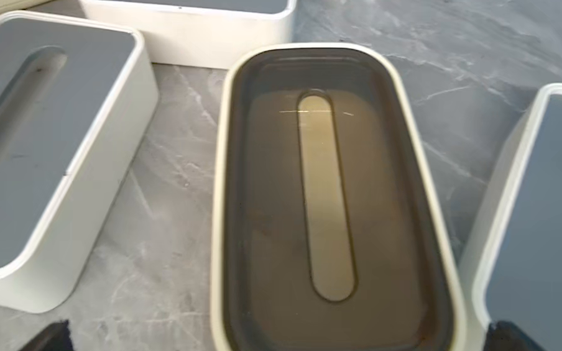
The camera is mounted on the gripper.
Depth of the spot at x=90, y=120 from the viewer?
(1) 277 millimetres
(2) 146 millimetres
1
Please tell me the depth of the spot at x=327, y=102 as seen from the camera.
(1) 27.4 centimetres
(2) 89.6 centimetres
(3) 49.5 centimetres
1
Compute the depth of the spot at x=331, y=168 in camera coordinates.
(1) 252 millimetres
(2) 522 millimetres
1
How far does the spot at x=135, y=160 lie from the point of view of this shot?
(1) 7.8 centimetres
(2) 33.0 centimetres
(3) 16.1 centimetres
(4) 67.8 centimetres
2
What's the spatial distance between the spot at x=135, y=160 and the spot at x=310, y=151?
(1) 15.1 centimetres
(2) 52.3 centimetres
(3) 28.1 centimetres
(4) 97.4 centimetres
1
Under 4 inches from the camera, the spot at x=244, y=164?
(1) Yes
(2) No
2
